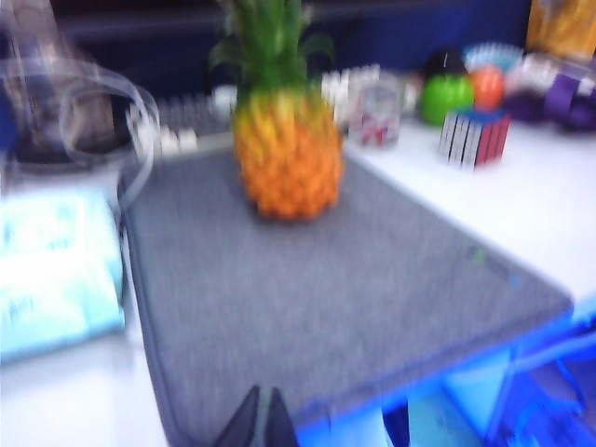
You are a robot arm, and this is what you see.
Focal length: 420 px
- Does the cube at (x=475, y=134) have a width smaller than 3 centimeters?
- no
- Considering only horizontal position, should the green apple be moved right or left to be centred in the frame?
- left
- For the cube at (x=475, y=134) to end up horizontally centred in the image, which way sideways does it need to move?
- left
